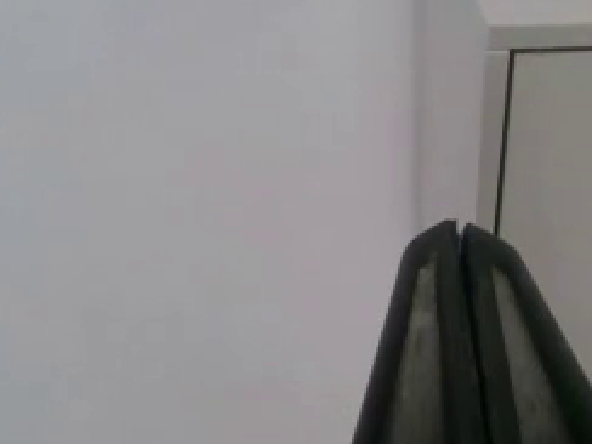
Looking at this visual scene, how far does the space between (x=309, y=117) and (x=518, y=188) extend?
0.29m

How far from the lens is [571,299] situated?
0.33 meters

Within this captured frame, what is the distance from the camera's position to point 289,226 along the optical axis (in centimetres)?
62.3

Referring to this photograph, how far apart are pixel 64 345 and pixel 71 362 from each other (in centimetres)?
2.0

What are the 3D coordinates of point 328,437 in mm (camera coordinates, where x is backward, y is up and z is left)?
(-763, -211, -32)

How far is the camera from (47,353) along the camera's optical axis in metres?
0.71

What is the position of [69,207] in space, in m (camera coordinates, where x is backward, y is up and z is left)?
(-0.622, 0.009, 0.167)

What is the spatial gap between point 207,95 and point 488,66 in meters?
0.32

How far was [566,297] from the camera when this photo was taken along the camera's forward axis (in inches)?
13.00

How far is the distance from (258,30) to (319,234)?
0.542ft

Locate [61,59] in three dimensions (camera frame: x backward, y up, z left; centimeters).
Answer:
(-55.8, 10.6, 15.2)

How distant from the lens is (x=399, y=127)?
0.57 m

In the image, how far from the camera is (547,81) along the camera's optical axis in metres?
0.28

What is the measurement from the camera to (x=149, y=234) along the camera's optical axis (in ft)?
2.08

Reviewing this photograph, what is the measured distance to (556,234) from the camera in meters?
0.31

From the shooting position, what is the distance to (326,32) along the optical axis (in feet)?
1.76
